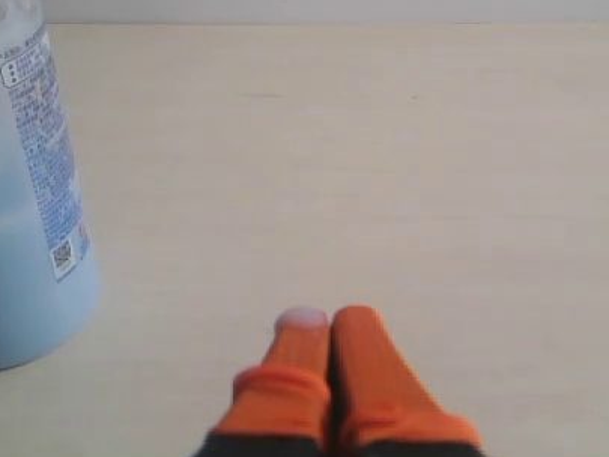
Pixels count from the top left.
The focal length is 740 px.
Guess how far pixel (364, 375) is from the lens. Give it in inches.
About 3.8 inches from the camera.
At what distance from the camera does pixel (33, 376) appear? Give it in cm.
Somewhere near 35.5 centimetres.
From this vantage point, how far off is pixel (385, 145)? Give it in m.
Roughly 0.511 metres.
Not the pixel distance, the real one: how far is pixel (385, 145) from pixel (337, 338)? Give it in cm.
My estimate is 41.6 centimetres.
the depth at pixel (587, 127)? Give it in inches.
Maybe 20.7 inches.
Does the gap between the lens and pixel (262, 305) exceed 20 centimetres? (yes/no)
Yes.
